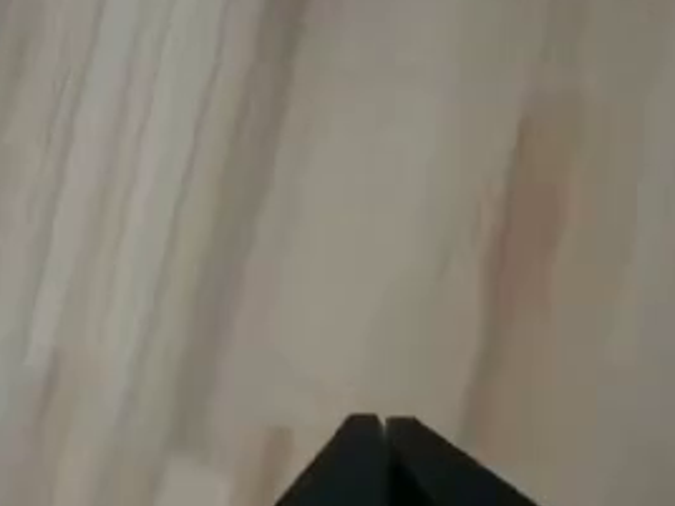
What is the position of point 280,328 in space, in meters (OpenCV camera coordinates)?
(-0.023, 0.031, 0.333)

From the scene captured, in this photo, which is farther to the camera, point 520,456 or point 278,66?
point 278,66

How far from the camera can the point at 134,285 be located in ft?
1.266

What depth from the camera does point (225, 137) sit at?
377 mm

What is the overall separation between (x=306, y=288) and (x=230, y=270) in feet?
0.139

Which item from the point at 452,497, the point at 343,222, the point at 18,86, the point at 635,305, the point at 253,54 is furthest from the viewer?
the point at 18,86

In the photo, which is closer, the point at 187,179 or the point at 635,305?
the point at 635,305

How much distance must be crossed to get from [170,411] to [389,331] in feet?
0.370

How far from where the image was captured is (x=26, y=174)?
456 millimetres

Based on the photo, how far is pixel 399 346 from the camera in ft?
0.989

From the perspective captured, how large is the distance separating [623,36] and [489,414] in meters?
0.136

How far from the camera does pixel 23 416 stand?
1.338ft

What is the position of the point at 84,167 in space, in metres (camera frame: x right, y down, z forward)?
(-0.133, -0.044, 0.429)

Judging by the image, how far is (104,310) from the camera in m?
0.394

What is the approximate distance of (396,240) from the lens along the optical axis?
0.314 meters

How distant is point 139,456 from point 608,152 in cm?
23.3

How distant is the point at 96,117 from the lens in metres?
0.432

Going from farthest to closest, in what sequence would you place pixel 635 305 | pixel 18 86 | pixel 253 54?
pixel 18 86, pixel 253 54, pixel 635 305

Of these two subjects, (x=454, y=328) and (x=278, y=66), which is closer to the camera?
(x=454, y=328)

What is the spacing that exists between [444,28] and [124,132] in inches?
6.99

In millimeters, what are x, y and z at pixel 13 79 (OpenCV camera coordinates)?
(-191, -102, 485)

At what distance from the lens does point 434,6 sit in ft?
1.086

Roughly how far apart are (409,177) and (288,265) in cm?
6.3
